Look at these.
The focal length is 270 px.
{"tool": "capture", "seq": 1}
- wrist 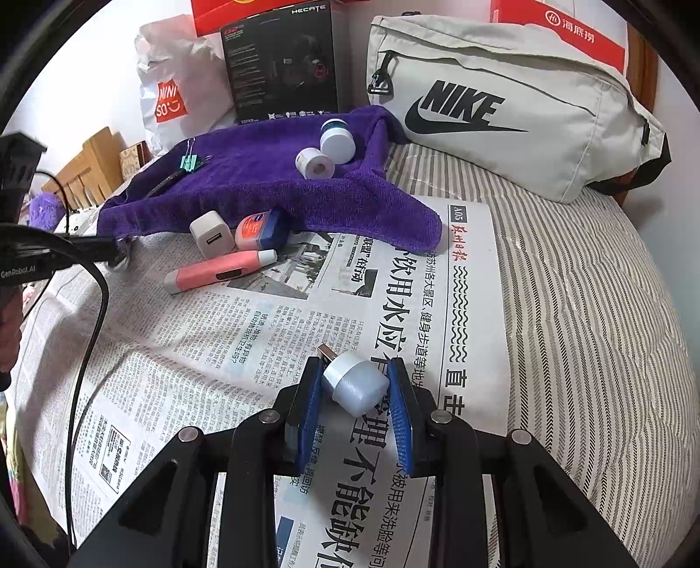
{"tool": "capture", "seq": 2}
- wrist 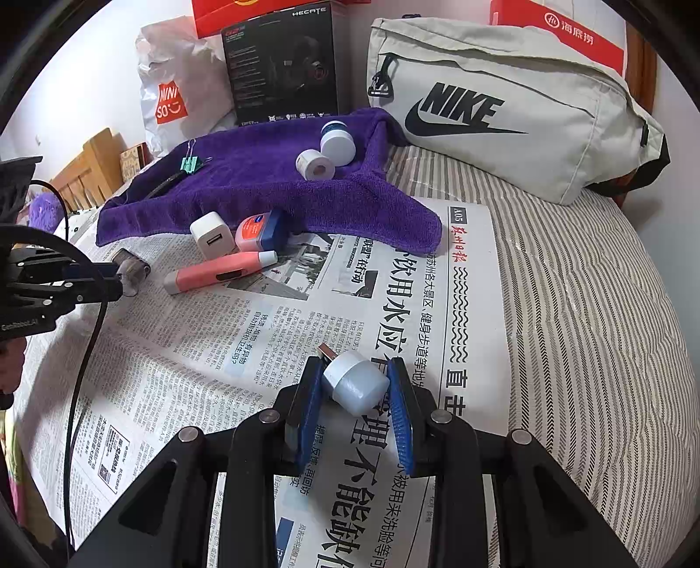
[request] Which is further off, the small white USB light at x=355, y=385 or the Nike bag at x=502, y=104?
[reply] the Nike bag
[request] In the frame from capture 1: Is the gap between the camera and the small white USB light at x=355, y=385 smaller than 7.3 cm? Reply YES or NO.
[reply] NO
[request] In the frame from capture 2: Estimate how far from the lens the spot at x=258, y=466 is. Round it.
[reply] 6 cm
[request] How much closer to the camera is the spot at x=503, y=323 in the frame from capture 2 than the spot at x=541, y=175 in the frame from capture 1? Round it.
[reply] 8 cm
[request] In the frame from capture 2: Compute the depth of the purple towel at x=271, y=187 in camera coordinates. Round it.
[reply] 18 cm
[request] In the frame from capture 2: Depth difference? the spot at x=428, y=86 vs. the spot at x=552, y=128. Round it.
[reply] 6 cm
